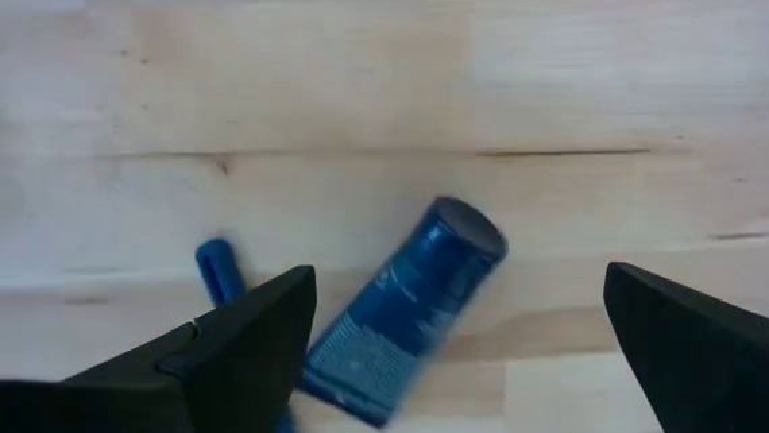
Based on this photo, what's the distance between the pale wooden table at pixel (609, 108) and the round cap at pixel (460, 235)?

About 7 centimeters.

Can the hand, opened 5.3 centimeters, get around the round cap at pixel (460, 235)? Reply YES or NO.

YES.

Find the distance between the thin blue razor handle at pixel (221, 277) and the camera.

About 15 centimeters.

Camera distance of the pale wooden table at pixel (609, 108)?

About 14 centimeters.

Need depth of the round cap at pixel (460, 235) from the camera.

About 13 centimeters.

